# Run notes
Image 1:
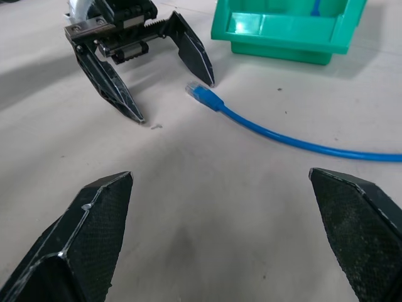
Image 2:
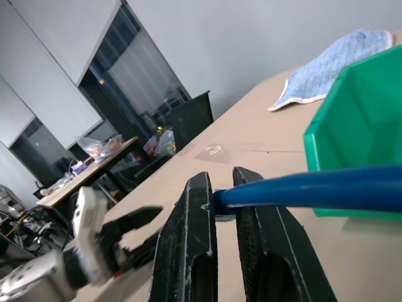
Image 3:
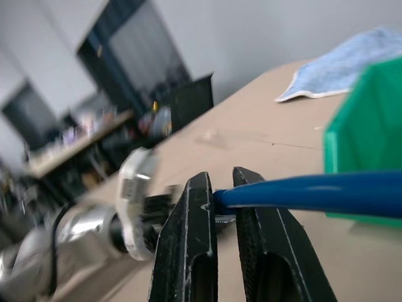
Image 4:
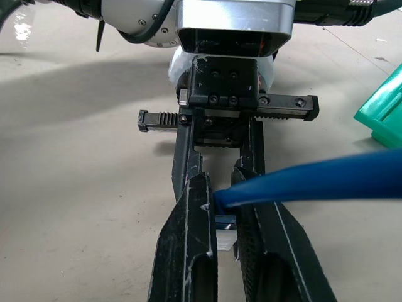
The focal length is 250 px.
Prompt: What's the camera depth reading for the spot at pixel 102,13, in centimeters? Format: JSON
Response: {"value_cm": 17.8}

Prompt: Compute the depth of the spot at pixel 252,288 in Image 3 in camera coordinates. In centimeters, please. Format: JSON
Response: {"value_cm": 6.4}

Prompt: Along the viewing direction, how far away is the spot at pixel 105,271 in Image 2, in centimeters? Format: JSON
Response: {"value_cm": 27.7}

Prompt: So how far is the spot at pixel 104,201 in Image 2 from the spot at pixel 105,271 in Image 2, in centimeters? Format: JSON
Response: {"value_cm": 7.9}

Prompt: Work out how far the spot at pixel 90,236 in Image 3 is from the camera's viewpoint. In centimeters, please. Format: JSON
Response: {"value_cm": 26.1}

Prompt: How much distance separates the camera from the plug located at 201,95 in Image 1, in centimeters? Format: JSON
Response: {"value_cm": 19.6}

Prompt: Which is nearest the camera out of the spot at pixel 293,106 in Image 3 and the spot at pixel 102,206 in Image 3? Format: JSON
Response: {"value": "spot at pixel 102,206 in Image 3"}

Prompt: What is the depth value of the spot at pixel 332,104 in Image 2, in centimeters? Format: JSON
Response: {"value_cm": 21.1}

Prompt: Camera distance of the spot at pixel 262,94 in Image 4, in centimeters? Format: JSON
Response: {"value_cm": 13.4}

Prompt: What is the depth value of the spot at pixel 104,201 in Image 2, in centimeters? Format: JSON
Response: {"value_cm": 28.4}

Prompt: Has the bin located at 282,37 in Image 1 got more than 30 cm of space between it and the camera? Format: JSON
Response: {"value": false}

